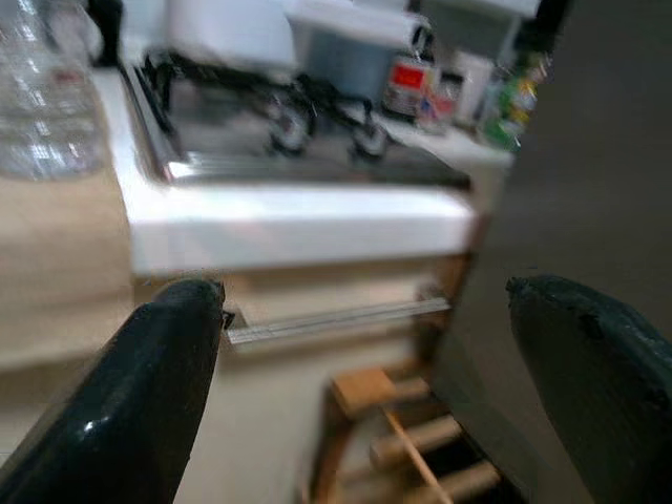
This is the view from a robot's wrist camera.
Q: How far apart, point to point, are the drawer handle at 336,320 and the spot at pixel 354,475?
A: 23.0 cm
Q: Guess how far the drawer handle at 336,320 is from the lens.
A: 32.3 cm
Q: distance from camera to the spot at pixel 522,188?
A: 29.4 cm
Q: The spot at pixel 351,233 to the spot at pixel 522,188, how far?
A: 12.3 cm
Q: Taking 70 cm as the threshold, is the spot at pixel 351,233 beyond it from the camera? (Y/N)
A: N
